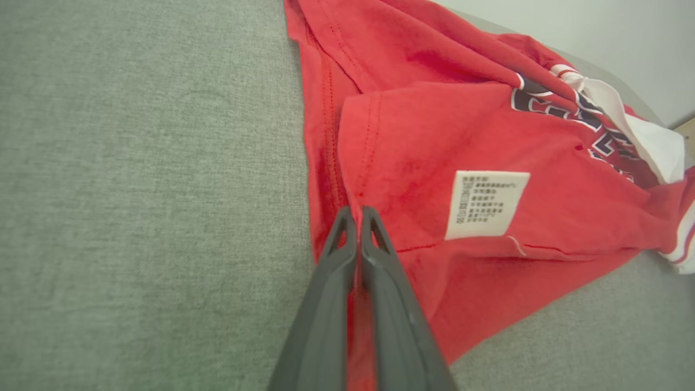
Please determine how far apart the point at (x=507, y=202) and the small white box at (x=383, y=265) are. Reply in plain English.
No small white box in view, so I can't say.
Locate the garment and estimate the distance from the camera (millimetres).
(x=434, y=163), 146 mm
